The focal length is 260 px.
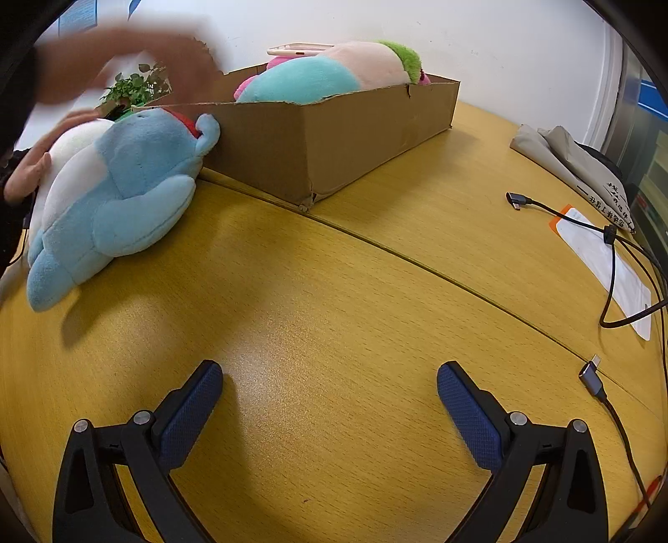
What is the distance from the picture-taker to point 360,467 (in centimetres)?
8.6

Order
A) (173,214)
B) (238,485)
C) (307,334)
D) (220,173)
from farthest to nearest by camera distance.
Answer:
(220,173), (173,214), (307,334), (238,485)

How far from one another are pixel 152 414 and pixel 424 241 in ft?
0.570

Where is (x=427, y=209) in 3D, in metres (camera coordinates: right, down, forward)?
(0.076, -0.061, 0.184)

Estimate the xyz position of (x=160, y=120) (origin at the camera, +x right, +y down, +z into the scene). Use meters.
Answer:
(-0.133, -0.131, 0.135)

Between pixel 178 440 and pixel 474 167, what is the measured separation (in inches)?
13.47

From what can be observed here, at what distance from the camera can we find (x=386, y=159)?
22.4 cm

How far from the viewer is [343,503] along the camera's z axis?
0.251 feet

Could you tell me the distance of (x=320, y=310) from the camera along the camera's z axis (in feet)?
0.432

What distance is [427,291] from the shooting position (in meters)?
0.138

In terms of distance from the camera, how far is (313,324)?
0.416 feet

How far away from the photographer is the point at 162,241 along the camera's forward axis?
16.7 cm

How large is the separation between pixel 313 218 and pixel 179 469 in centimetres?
17.4

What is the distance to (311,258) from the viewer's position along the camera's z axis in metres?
0.153

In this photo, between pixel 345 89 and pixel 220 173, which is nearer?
pixel 345 89

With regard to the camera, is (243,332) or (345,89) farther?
(345,89)

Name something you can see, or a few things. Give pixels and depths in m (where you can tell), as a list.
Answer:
- phone (299, 49)
- yellow wooden table (334, 293): 0.138 m
- blue plush (121, 201): 0.123 m
- teal-and-peach plush (330, 71): 0.145 m
